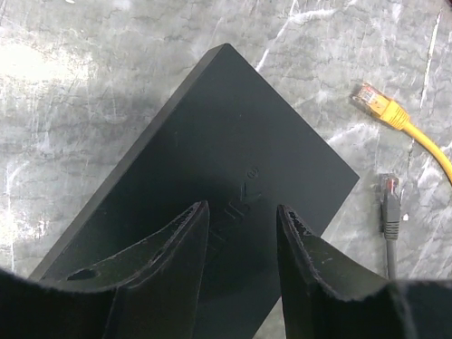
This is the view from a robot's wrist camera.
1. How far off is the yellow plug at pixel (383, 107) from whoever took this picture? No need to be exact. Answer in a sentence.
The estimated depth of the yellow plug at pixel (383, 107) from the camera is 8 inches.
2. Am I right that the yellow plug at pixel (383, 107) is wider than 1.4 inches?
No.
